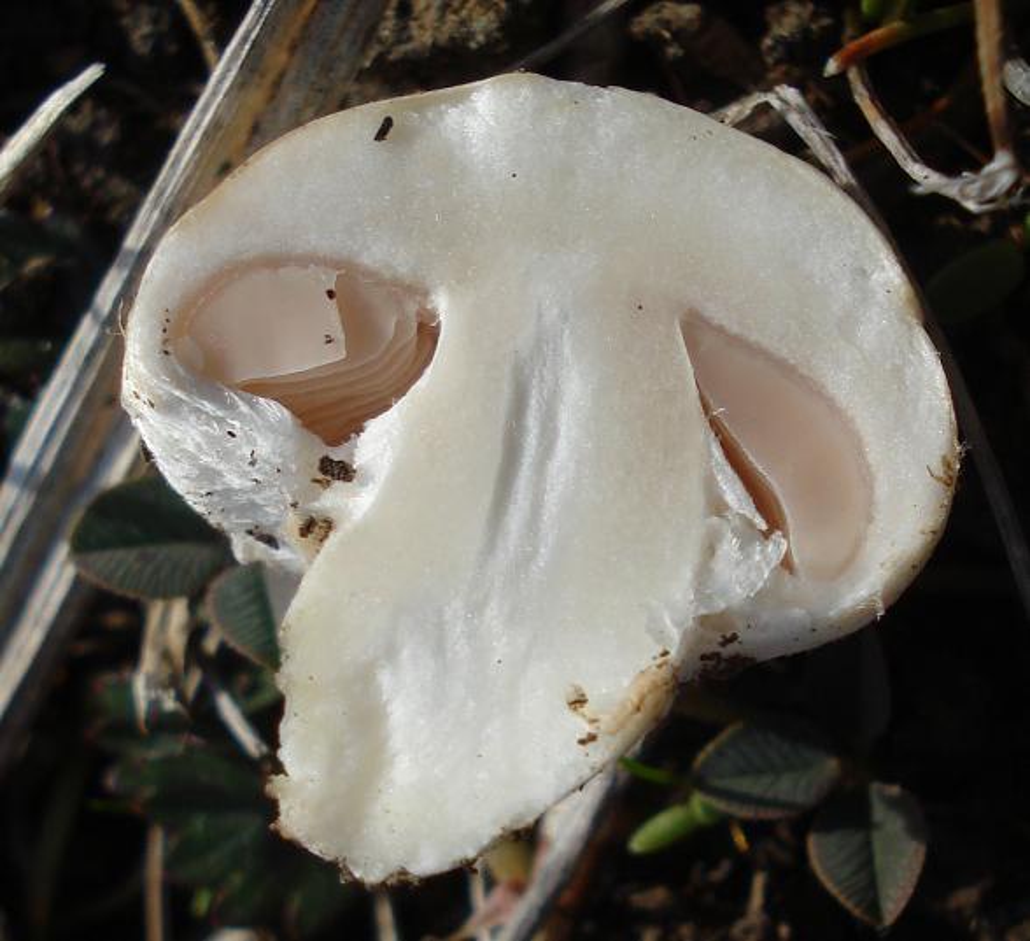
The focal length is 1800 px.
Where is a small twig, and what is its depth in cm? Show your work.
Position in the image: (929, 179)
Edges: (848, 83), (1008, 205)
Size in the image = √((1008 - 848)² + (205 - 83)²) = 201 px
Actual size ≈ 1.2 cm
Distance from the camera = focal length × actual size / size in the image = 1800 × 1.2 / 201 = 10.7 cm
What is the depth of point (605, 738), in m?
0.099
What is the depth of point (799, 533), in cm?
10.2
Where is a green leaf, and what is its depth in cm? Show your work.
Position in the image: (146, 542)
Edges: (76, 526), (228, 561)
Size in the image = √((228 - 76)² + (561 - 526)²) = 156 px
Actual size ≈ 1.1 cm
Distance from the camera = focal length × actual size / size in the image = 1800 × 1.1 / 156 = 12.7 cm
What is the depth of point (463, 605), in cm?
10.1
